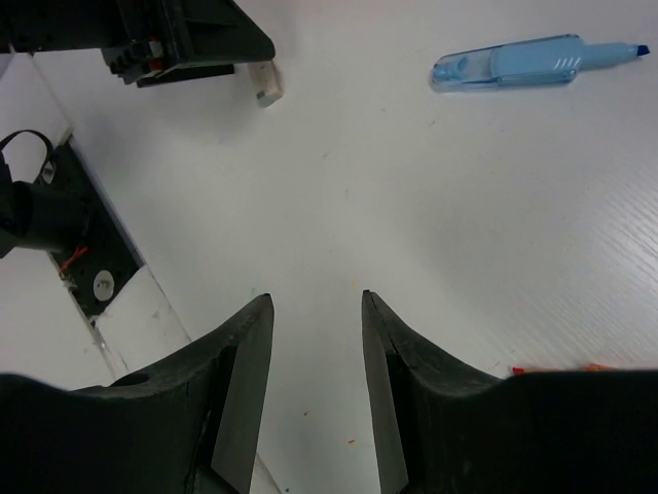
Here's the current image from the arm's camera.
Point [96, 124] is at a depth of 17.2 in.
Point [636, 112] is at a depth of 8.6 in.
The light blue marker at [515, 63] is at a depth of 9.4 in.
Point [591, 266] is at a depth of 8.7 in.
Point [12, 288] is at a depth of 18.9 in.
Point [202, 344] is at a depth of 3.8 in.
